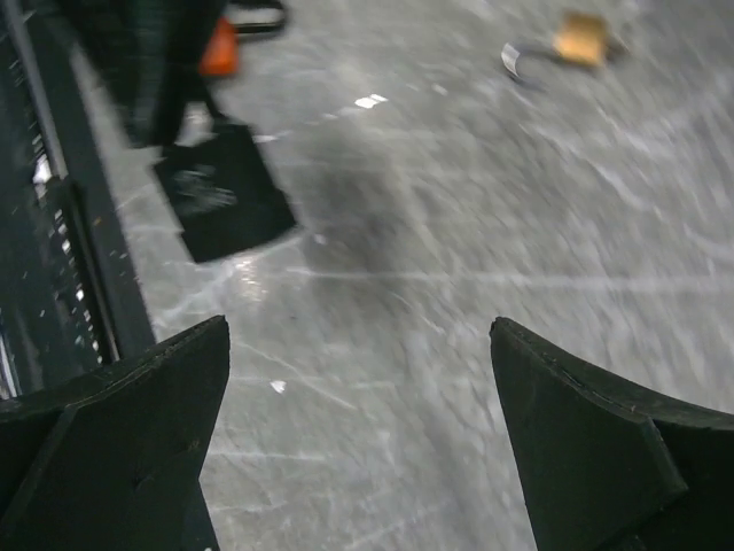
**Question:** The surface at [70, 366] — depth?
1. 16 centimetres 2. 32 centimetres 3. 8 centimetres 4. 62 centimetres
**Answer:** 2

**Question:** Can you tell how far the surface at [392, 510] is from the camera?
1. 51 centimetres 2. 30 centimetres
**Answer:** 2

**Question:** how far away is the surface at [359, 458] from the camera in this shot
1. 15 centimetres 2. 31 centimetres
**Answer:** 2

**Question:** Which is nearer in depth, the surface at [188, 60] or the surface at [304, 156]?
1. the surface at [188, 60] 2. the surface at [304, 156]
**Answer:** 1

